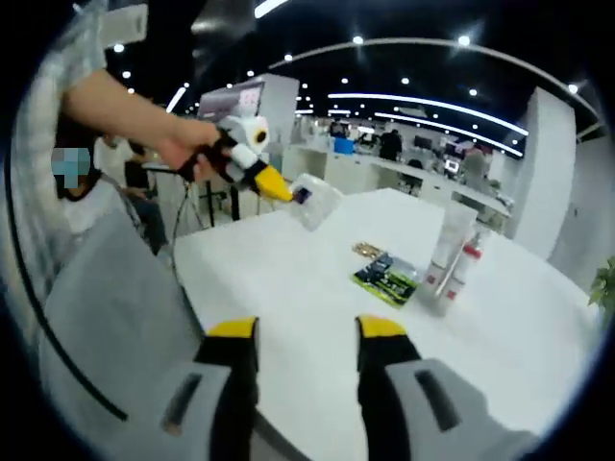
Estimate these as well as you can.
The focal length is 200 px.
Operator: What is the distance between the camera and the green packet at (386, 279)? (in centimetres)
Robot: 36.4 centimetres.
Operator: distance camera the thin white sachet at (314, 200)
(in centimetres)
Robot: 23.1 centimetres.
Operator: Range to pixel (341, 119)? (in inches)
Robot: 204.8 inches.
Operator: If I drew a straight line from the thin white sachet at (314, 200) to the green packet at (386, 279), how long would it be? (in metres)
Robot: 0.238 metres.
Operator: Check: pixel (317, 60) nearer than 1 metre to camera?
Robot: No.
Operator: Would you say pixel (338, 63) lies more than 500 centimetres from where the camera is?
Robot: No.
